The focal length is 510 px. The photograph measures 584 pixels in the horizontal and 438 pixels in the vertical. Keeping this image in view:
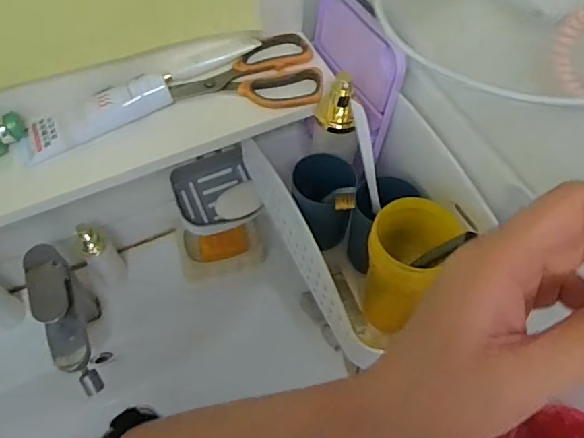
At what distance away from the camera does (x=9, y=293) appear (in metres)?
0.716

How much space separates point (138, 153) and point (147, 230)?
0.315 meters

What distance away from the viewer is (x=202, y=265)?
76.6 centimetres

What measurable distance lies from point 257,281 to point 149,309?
6.81 inches

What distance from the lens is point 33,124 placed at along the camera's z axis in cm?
47.4

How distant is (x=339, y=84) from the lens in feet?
1.553

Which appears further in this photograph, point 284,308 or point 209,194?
point 284,308

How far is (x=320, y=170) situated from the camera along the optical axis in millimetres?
510

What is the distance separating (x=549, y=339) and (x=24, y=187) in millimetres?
437

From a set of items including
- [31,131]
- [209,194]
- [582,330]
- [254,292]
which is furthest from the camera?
[254,292]

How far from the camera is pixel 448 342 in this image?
18.5 cm

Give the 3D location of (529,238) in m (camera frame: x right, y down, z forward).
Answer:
(0.082, 0.007, 0.184)

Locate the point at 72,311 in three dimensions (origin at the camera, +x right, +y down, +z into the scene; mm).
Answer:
(-258, 109, 590)

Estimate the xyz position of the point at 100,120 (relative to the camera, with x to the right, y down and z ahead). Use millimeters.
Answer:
(-180, -93, 474)

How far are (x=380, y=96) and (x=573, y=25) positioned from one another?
0.217 meters

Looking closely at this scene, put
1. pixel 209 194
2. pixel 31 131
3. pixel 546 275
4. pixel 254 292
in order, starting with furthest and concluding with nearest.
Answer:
pixel 254 292 → pixel 209 194 → pixel 31 131 → pixel 546 275

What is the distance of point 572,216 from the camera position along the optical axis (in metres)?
0.185

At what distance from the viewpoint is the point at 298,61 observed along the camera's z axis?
545 mm

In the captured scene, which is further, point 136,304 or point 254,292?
point 254,292

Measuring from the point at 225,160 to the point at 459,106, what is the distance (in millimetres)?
343

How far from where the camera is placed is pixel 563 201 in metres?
0.185

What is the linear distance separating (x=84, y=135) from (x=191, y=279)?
1.108 feet

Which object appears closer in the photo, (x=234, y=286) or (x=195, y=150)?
(x=195, y=150)
